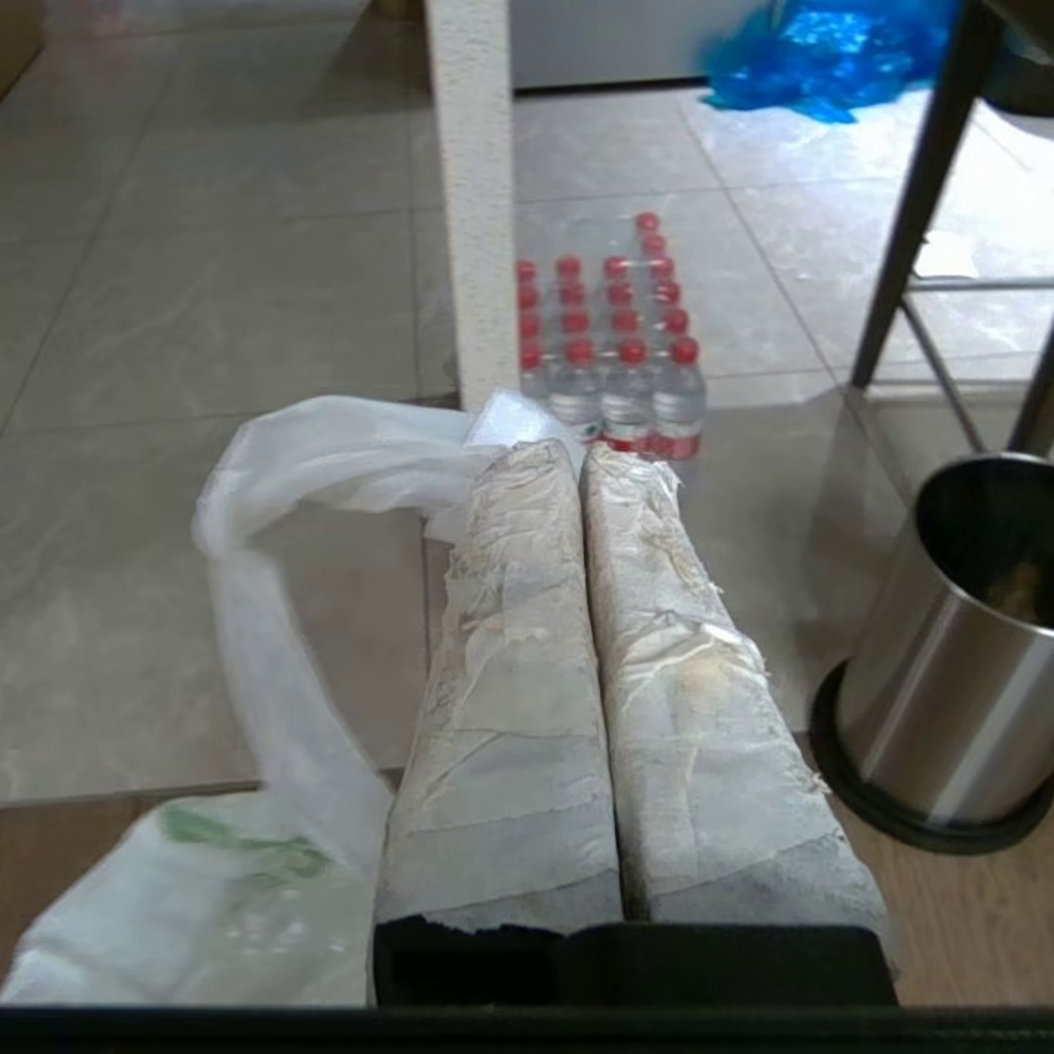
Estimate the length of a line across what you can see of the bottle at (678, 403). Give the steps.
Physical size ≈ 15.0 cm
Opposite edges: (677, 460), (681, 337)
Apparent size = √((681 − 677)² + (460 − 337)²) = 123 px
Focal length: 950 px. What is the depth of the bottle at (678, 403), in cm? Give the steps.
Depth = focal length × physical size ÷ apparent size = 950 × 15.0 ÷ 123 = 115.9 cm
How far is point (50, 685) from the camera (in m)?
1.039
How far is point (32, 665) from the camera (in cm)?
106.0
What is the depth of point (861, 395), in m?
1.353
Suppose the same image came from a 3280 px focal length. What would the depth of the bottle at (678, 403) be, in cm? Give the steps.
Depth = focal length × physical size ÷ apparent size = 3280 × 15.0 ÷ 123 = 400.0 cm
